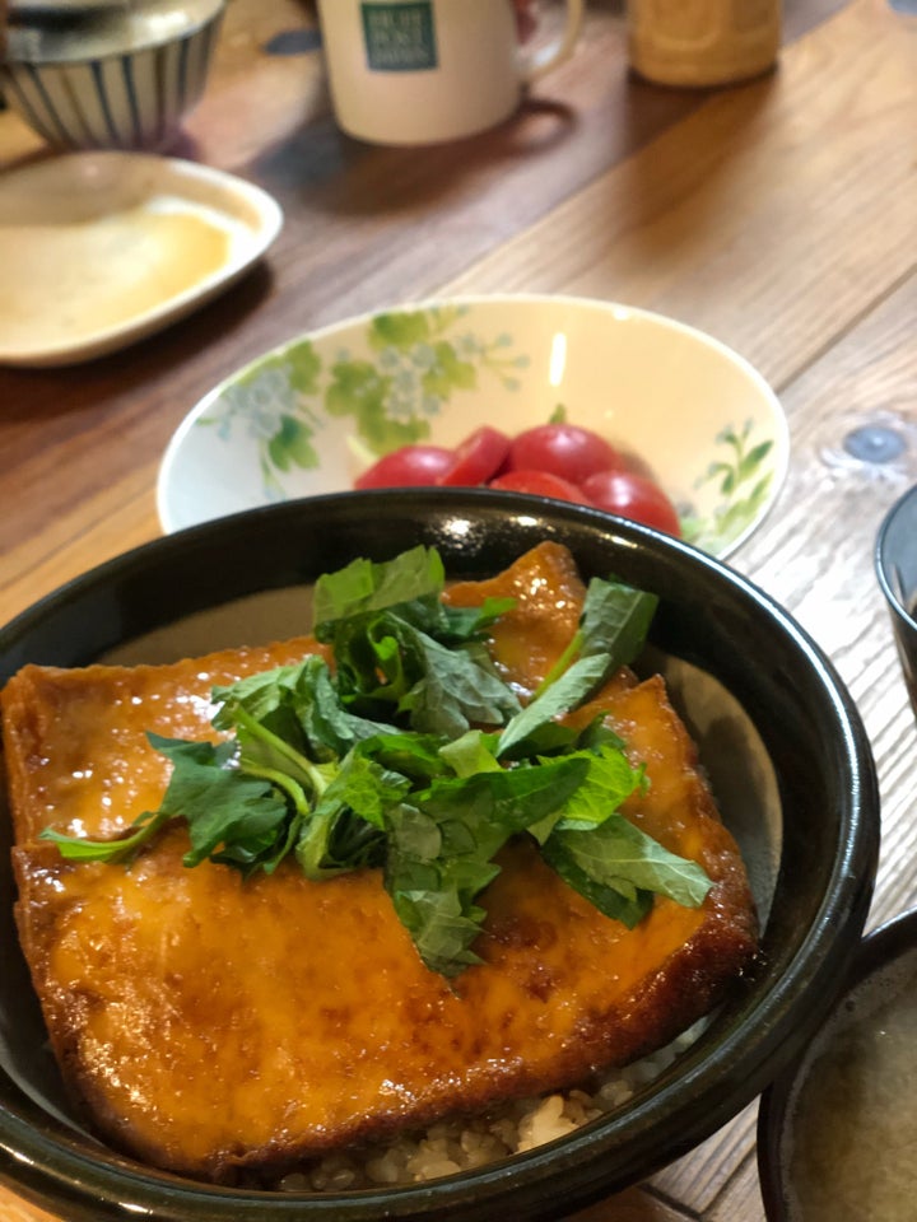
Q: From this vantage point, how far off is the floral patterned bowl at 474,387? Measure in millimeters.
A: 450 mm
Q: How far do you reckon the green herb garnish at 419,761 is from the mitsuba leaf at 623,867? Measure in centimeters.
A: 3.5 cm
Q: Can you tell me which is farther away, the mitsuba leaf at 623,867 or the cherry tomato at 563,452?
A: the cherry tomato
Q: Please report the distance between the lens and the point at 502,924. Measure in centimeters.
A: 28.1 cm
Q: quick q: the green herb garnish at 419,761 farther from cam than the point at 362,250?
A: no
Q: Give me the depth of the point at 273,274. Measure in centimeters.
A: 53.4 cm
